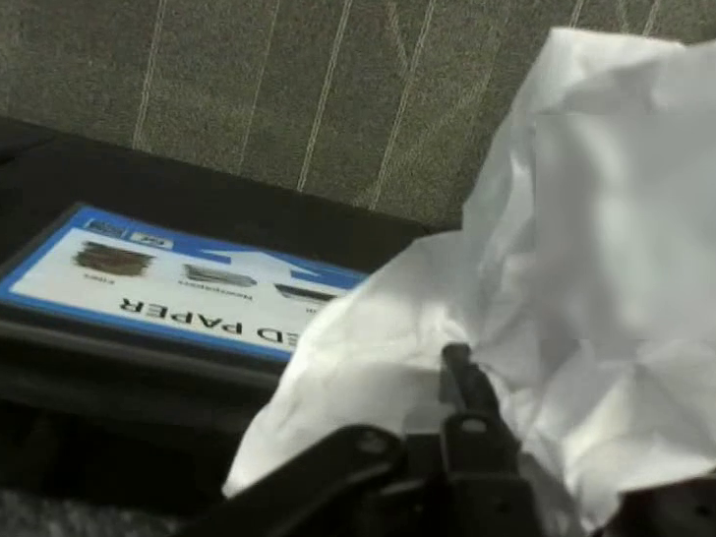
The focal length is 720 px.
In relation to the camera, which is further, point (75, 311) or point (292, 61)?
point (292, 61)

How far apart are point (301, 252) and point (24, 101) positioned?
0.535 metres

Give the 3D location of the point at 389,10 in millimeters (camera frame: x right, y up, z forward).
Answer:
(42, 340, 965)

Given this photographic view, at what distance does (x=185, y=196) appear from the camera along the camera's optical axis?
727 mm

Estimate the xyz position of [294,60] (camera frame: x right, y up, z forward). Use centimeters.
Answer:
(-8.4, 27.5, 96.5)

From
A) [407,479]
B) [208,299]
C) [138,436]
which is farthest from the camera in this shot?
[208,299]

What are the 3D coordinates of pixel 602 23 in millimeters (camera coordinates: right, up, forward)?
(337, 338, 1009)

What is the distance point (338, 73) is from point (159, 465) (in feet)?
2.254

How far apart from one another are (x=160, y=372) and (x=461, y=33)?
77.0 cm

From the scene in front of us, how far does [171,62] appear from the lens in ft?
3.109

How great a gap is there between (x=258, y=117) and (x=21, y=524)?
0.836 metres

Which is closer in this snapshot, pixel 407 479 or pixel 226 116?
pixel 407 479

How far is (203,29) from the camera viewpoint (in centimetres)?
94.2

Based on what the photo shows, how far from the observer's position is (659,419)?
0.116 metres

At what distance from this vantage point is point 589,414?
12.0 cm

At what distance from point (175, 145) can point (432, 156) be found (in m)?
0.352

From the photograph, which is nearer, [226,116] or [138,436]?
[138,436]

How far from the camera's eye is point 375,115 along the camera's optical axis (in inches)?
39.21

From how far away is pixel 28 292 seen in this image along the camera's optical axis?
1.233ft

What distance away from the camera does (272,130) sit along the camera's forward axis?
0.983 metres

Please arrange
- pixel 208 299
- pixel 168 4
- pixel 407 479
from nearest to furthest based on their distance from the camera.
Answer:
1. pixel 407 479
2. pixel 208 299
3. pixel 168 4

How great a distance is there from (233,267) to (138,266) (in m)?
0.075

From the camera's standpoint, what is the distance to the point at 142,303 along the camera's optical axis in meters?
0.405
